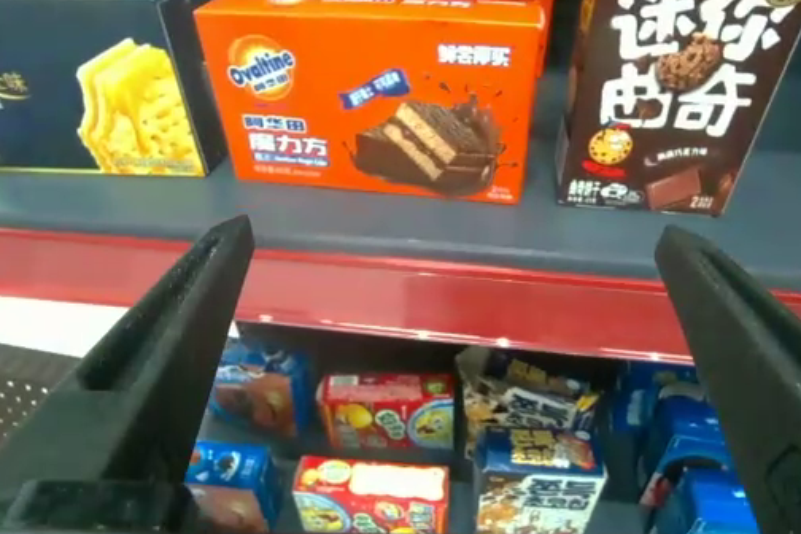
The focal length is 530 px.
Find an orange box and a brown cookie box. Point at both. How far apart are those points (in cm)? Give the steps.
Orange box: at (374, 88), depth ≈ 26.9 cm
Brown cookie box: at (684, 88), depth ≈ 25.0 cm
Offset across the image ≈ 14.9 cm
Depth offset = 26.9 - 25.0 = 1.9 cm
Total distance = sqrt(offset across the image^2 + depth offset^2) = sqrt(14.9^2 + 1.9^2) = 15.0 cm
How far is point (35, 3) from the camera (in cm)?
27.2
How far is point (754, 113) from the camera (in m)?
0.255
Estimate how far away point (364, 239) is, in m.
0.280
